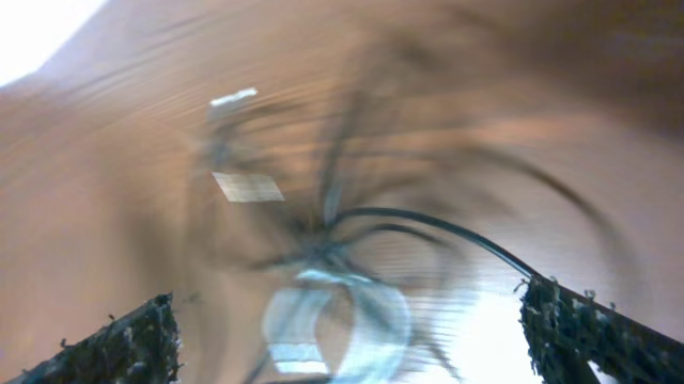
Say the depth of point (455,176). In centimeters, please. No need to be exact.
23 centimeters
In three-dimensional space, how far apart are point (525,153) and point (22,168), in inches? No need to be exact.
40 inches
